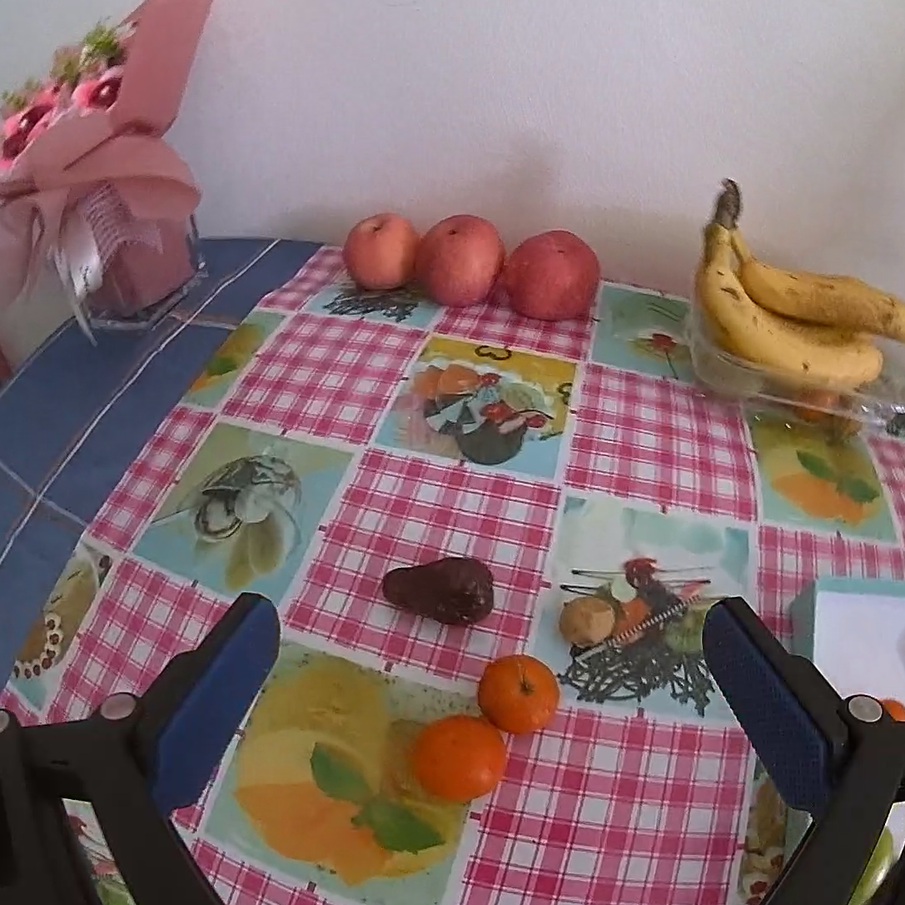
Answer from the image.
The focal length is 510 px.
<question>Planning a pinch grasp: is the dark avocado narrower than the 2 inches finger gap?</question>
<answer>Yes.</answer>
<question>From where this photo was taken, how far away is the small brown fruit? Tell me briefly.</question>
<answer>Estimated at 9.0 inches.</answer>
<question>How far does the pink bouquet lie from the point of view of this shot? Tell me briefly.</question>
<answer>About 9.4 inches from the camera.</answer>
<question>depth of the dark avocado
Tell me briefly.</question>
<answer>Depth: 9.2 inches.</answer>
